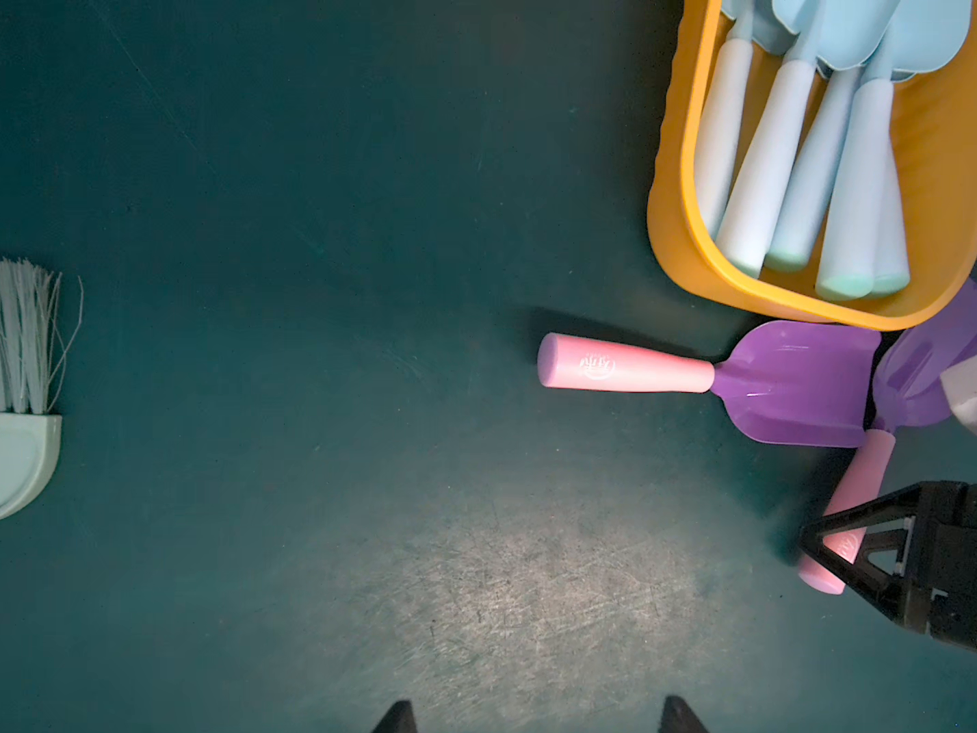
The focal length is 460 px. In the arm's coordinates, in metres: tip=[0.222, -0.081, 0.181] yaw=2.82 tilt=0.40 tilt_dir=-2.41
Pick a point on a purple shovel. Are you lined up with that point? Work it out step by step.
Purple shovel: pixel (790, 380)
Where the gripper would land: (480, 487)
Gap right in the image ≈ 0.188 m
Gap up in the image ≈ 0.054 m
Image right, in the arm's axes = (cos(yaw), sin(yaw)) = (cos(2.82), sin(2.82)) = (-0.949, 0.316)
Image up, in the arm's axes = (-sin(yaw), cos(yaw)) = (-0.316, -0.949)
Move = gap right × image right + gap up × image up = 0.188 × (-0.949, 0.316) + 0.054 × (-0.316, -0.949) = (-0.195, 0.008) m
Goal = tip + move = (0.222, -0.081) + (-0.195, 0.008) = (0.027, -0.073) m
Length of the move = √((-0.195)² + 0.008²) = 0.195 m
Lined up (within 0.02 m)? 0.195 ≥ 0.02, so no
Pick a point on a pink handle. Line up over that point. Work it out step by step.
Pink handle: pixel (580, 363)
Where the gripper would land: (480, 487)
Gap right in the image ≈ 0.049 m
Gap up in the image ≈ 0.064 m
Image right, in the arm's axes = (cos(yaw), sin(yaw)) = (cos(2.82), sin(2.82)) = (-0.949, 0.316)
Image up, in the arm's axes = (-sin(yaw), cos(yaw)) = (-0.316, -0.949)
Move = gap right × image right + gap up × image up = 0.049 × (-0.949, 0.316) + 0.064 × (-0.316, -0.949) = (-0.067, -0.045) m
Goal = tip + move = (0.222, -0.081) + (-0.067, -0.045) = (0.155, -0.126) m
Length of the move = √((-0.067)² + (-0.045)²) = 0.081 m
Lined up already (within 0.02 m)? 0.081 ≥ 0.02, so no
